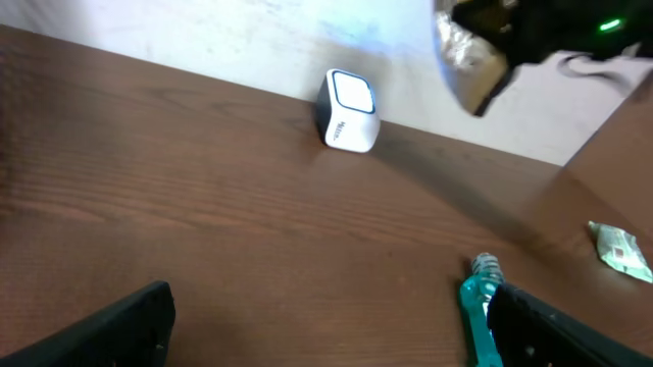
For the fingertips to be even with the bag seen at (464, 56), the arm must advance 0.291 m.
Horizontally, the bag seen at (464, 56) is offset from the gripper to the right.
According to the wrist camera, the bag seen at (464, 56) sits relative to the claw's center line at 0.041 m up.
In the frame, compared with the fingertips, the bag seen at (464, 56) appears higher.
